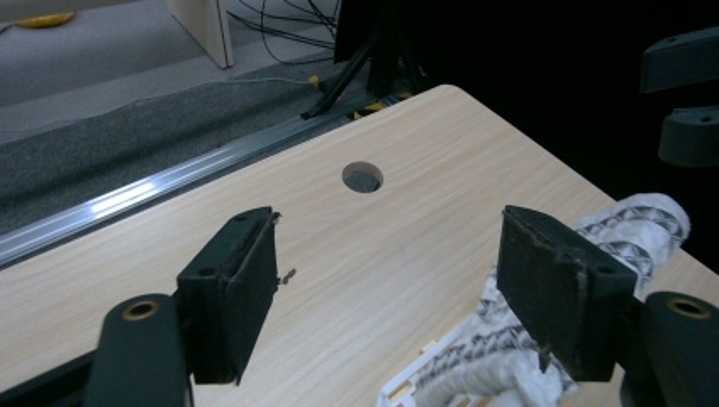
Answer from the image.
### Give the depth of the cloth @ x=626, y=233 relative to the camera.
About 17.1 centimeters.

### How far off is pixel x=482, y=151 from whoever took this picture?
48.7 centimeters or so.

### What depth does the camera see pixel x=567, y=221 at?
About 43.1 centimeters.

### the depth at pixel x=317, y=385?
Depth: 29.0 centimeters.

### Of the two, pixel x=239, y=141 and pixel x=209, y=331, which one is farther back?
Pixel x=239, y=141 is deeper.

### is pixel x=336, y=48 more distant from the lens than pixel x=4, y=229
Yes

